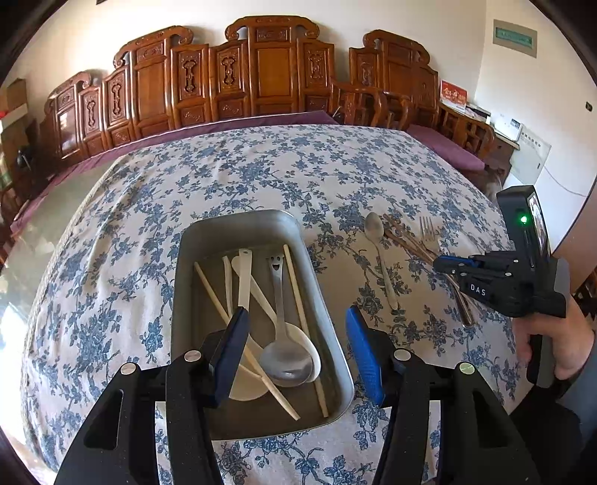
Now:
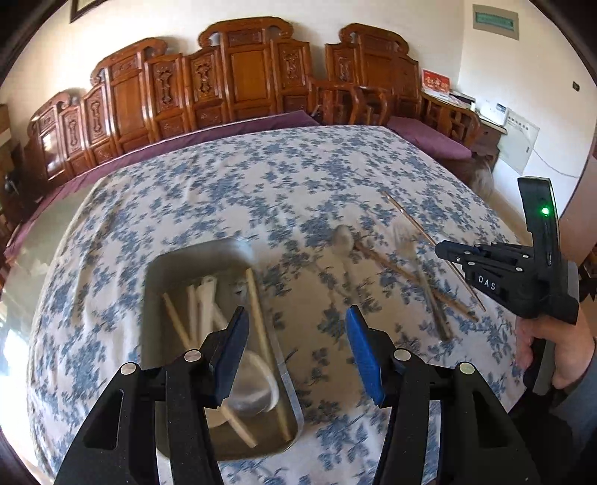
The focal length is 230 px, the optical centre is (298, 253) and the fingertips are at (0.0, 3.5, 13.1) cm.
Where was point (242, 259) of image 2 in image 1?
[282, 233]
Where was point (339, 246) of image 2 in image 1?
[372, 231]
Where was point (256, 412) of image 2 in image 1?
[300, 381]
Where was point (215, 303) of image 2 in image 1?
[251, 275]
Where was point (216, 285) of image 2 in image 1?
[252, 258]
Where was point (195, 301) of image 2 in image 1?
[230, 271]
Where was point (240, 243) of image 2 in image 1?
[282, 217]
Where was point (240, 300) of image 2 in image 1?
[277, 274]
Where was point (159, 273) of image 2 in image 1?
[196, 239]
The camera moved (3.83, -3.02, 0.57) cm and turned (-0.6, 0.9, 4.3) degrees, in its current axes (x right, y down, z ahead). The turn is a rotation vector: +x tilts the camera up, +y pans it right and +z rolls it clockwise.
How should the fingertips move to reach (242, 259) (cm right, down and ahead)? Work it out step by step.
In image 1: (282, 233)
Lens distortion: small
Corrected for the turn = (282, 233) rotated by (0.6, -0.9, -4.3) degrees = (277, 232)
Parallax in x = 277 − 242 = 35 px
Pixels from centre = 277 − 298 = -21 px
Depth = (focal length × move right − pixels from centre × move ahead) / parallax = (230 × 3.83 − (-21) × 0.57) / 35 = (880.9 − (-11.97)) / 35 = 892.87 / 35 = 25.5 cm
Right of the camera = (x − centre x) × depth / focal length = (242 − 298) × 25.5 / 230 = -6.2 cm
Down from the camera = (y − centre y) × depth / focal length = (259 − 253) × 25.5 / 230 = 0.7 cm
From the fingertips = (right, down, depth) − fingertips = (-6.2, 0.7, 25.5) − (0.0, 3.5, 13.1) = (-6.2, -2.8, 12.4) cm
If I closed now, would that point be between the fingertips? no
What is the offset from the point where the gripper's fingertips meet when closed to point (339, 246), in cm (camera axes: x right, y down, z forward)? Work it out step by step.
In image 1: (372, 231)
Lens distortion: too large to triangulate
Depth ≈ 30.3 cm
Right of the camera = (x − centre x) × depth / focal length = (339 − 298) × 30.3 / 230 = 5.4 cm
Down from the camera = (y − centre y) × depth / focal length = (246 − 253) × 30.3 / 230 = -0.9 cm
From the fingertips = (right, down, depth) − fingertips = (5.4, -0.9, 30.3) − (0.0, 3.5, 13.1) = (5.4, -4.4, 17.2) cm
If I closed now, would that point be between the fingertips? no
